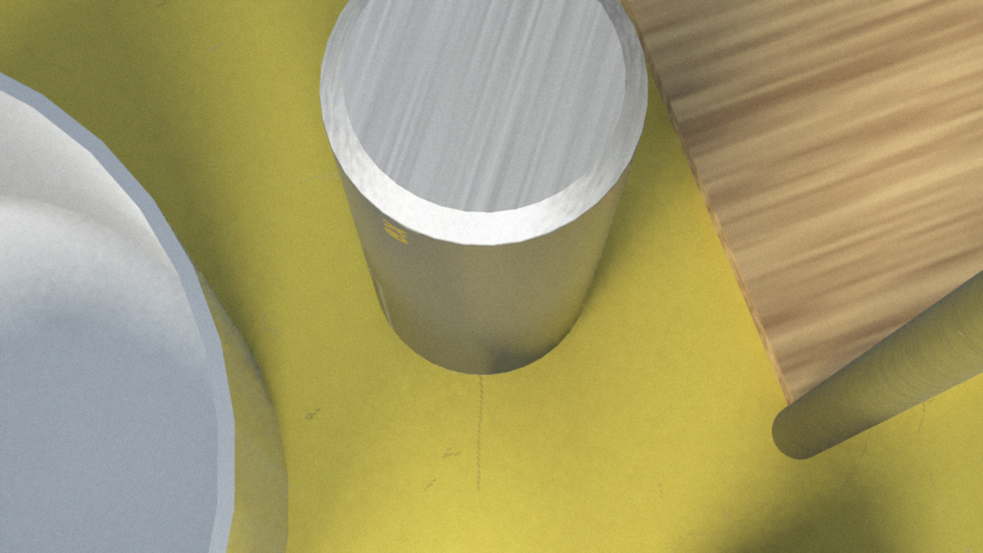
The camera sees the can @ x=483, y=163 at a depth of 23.0 centimetres.
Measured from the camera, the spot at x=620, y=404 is 35.7 centimetres away.
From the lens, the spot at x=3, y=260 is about 35.9 centimetres away.
